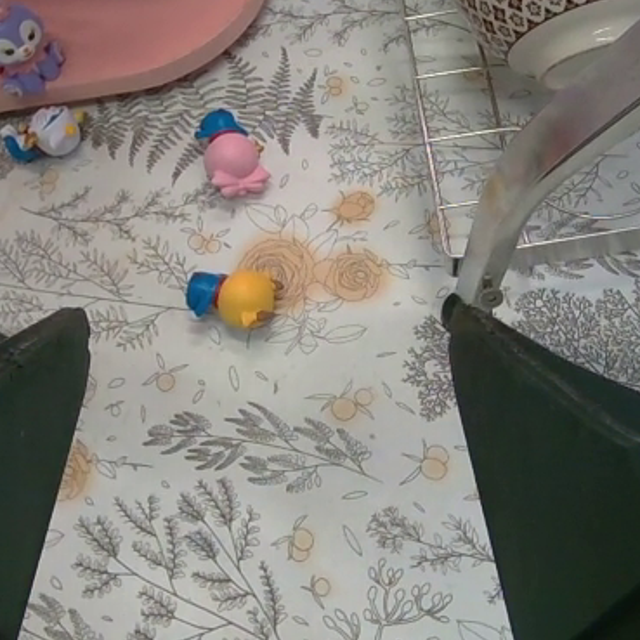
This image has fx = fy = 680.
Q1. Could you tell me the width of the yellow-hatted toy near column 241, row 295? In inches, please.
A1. 0.9 inches

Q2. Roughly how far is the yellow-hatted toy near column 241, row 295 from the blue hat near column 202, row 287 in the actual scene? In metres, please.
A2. 0.023 metres

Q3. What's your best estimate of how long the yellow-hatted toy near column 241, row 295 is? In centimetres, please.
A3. 4.4 centimetres

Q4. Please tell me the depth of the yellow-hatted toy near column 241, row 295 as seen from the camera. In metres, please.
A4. 0.323 metres

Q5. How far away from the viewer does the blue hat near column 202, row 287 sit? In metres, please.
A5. 0.334 metres

